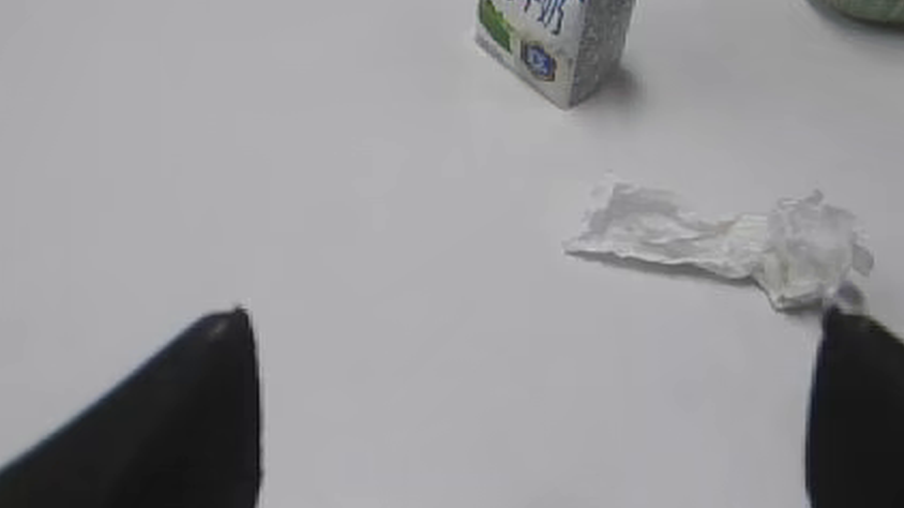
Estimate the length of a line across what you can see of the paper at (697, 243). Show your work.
True size ≈ 10.6 cm
Opposite edges: (577, 236), (870, 255)
Size in pixels = √((870 − 577)² + (255 − 236)²) = 294 px
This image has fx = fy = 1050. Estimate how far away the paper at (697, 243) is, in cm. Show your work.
Distance from the camera = focal length × true size / size in pixels = 1050 × 10.6 / 294 = 37.9 cm
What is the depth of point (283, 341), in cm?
36.6
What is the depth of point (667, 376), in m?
0.366
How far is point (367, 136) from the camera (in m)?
0.438
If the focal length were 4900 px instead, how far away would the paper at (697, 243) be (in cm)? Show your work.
Distance from the camera = focal length × true size / size in pixels = 4900 × 10.6 / 294 = 176.7 cm
